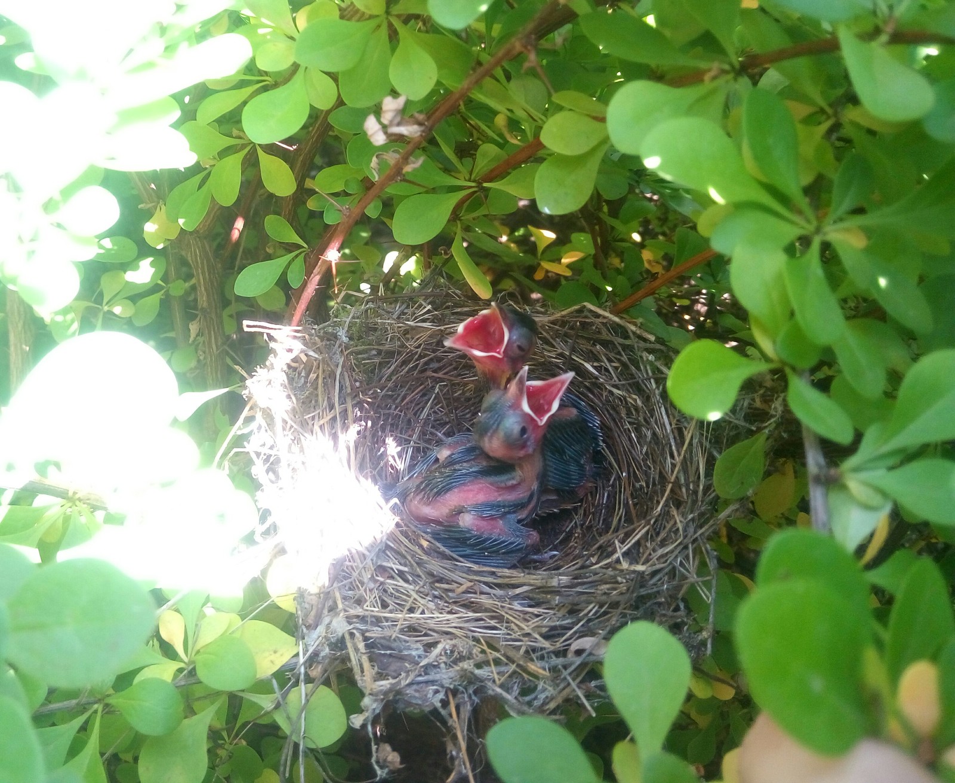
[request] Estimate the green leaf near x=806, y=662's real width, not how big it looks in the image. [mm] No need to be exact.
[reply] 16 millimetres
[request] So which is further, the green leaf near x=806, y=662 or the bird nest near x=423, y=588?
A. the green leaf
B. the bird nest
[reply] B. the bird nest
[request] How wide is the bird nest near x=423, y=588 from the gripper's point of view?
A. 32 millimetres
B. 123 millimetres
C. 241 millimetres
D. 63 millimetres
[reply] B. 123 millimetres
